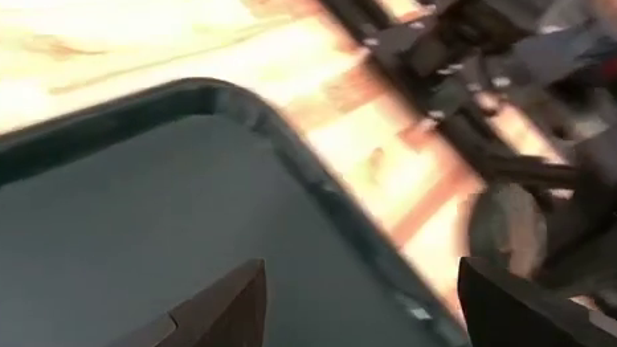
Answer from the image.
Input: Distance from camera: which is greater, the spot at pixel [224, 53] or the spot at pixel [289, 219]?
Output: the spot at pixel [224, 53]
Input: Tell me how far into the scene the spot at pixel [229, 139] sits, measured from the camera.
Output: 34.7 cm
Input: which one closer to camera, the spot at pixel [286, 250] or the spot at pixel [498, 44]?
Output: the spot at pixel [286, 250]
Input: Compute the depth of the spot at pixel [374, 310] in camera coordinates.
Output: 32.0 cm
